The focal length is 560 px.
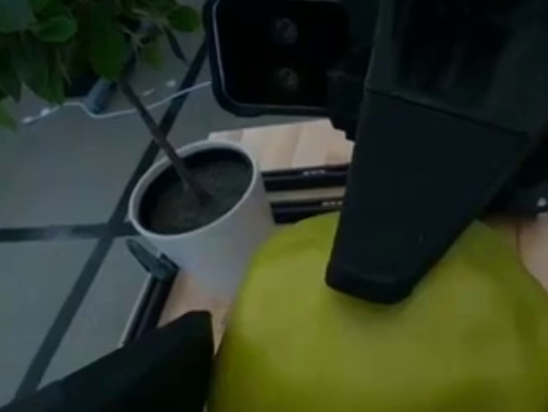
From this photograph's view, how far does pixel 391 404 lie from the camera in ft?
0.274

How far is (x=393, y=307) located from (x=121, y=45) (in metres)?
0.322

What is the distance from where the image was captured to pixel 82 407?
0.227 feet

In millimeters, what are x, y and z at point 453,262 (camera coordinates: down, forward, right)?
(10, 94, 31)

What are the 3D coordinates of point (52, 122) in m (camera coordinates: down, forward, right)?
(-0.411, 2.991, -1.088)

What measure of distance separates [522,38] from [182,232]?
1.533ft

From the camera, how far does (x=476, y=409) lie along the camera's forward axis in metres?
0.083

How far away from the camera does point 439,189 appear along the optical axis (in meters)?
0.087

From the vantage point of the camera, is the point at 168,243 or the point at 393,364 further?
the point at 168,243

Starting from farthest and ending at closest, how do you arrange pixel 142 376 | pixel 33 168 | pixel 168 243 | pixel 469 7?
pixel 33 168, pixel 168 243, pixel 469 7, pixel 142 376

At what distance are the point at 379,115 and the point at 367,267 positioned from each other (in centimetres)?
2.6

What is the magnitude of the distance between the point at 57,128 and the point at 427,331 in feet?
10.004

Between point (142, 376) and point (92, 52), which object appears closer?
point (142, 376)

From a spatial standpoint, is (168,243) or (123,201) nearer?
(168,243)

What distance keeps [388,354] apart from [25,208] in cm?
264.4

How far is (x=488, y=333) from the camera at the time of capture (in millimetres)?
87

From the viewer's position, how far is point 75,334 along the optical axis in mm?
1876

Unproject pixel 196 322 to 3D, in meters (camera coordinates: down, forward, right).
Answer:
(0.021, 0.100, -0.013)

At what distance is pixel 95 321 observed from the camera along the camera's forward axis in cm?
188.7

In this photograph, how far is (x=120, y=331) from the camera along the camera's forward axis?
1816 millimetres

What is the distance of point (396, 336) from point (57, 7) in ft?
1.002

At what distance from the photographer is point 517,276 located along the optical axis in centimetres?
9.7

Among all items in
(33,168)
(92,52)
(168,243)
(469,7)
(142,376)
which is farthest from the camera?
(33,168)
